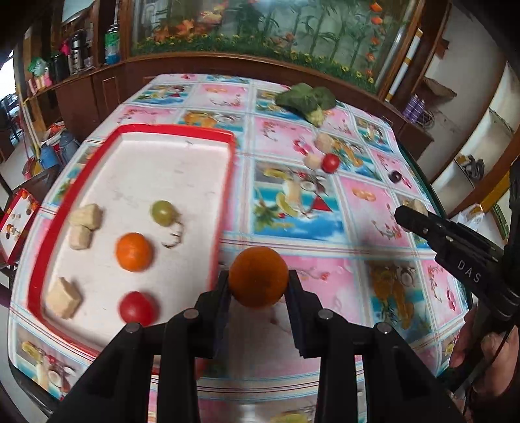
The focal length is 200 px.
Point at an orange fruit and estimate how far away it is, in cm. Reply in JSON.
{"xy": [259, 273], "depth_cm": 9.8}
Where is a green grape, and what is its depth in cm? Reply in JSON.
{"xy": [165, 215], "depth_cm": 18.2}
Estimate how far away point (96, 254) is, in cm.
15.7
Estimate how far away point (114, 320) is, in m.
0.131
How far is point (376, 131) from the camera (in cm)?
47.4
